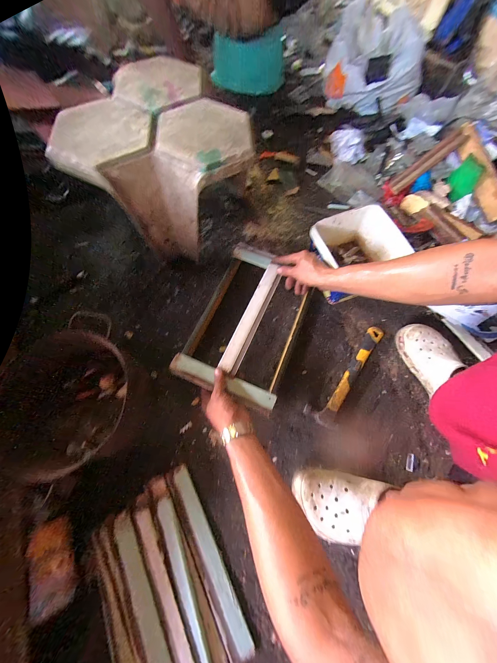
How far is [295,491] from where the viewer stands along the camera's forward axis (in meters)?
0.43

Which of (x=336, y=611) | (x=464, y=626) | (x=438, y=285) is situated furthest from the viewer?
(x=438, y=285)

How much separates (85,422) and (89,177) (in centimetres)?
45.2

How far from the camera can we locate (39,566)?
37.5 cm

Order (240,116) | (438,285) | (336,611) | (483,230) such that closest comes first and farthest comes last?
(336,611) < (438,285) < (240,116) < (483,230)

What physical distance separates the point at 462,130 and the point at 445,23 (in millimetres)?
454

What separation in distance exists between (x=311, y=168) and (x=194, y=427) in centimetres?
90.1

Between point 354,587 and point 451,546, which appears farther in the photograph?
point 354,587

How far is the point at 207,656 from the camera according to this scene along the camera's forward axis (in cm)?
35.6

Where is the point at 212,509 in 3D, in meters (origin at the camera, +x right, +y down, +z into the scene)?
(-0.071, 0.358, 0.453)

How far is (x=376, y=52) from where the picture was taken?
72.6cm

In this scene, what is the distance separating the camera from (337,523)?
16.00 inches

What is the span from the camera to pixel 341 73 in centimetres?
72.9

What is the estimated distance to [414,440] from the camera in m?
0.49

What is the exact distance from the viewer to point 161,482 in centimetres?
45.3

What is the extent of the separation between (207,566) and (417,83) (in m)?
1.50

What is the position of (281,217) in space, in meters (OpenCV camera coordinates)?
(0.106, -0.359, 0.711)

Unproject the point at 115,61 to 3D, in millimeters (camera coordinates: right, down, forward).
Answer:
(-522, -1058, 886)

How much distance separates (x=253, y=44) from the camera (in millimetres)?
752

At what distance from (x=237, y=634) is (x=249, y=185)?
104.6 centimetres

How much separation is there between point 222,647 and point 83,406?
1.523 feet

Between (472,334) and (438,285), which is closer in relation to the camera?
(438,285)

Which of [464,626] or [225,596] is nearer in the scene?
[464,626]
